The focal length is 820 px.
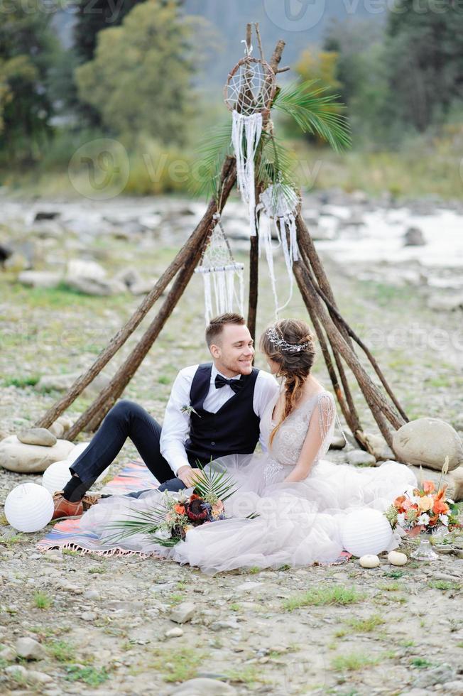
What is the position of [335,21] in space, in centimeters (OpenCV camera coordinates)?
(571, -1791, 4519)

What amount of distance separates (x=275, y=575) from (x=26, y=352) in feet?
17.7

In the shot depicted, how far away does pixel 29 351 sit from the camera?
870 centimetres

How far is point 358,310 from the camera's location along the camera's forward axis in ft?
37.0

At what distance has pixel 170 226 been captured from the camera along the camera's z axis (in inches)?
821

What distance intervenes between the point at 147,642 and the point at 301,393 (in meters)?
1.67

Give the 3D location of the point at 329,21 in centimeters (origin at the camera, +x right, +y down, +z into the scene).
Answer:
(545, -1809, 4566)

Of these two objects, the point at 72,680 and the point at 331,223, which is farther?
the point at 331,223

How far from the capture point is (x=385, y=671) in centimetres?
298

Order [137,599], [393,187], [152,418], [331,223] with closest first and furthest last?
[137,599] < [152,418] < [331,223] < [393,187]

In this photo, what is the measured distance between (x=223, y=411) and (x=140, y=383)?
11.0 ft

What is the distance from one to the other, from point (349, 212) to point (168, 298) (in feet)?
64.6

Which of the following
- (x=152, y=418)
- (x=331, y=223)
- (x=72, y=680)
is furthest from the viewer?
(x=331, y=223)

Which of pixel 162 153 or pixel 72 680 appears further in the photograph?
pixel 162 153

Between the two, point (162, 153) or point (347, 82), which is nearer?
point (162, 153)

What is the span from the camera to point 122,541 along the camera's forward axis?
420 centimetres

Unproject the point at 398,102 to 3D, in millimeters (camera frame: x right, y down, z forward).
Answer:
(8193, -12020, 40344)

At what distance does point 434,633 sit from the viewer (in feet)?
10.6

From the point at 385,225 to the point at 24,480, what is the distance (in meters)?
18.0

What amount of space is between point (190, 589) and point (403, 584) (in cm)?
97

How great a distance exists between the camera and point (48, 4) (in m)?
38.8

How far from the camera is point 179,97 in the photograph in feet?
126

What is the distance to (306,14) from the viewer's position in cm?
709
